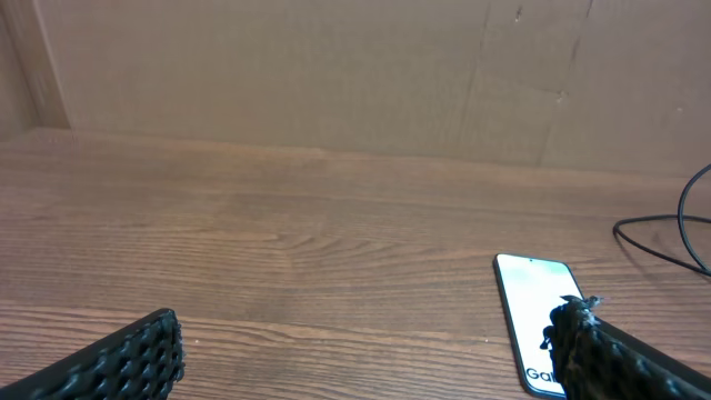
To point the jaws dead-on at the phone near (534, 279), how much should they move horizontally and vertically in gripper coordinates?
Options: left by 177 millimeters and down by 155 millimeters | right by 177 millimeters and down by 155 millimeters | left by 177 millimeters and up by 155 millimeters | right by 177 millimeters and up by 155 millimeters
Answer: right by 177 millimeters and down by 155 millimeters
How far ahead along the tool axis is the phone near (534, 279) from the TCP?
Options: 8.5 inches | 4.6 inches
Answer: 8.5 inches
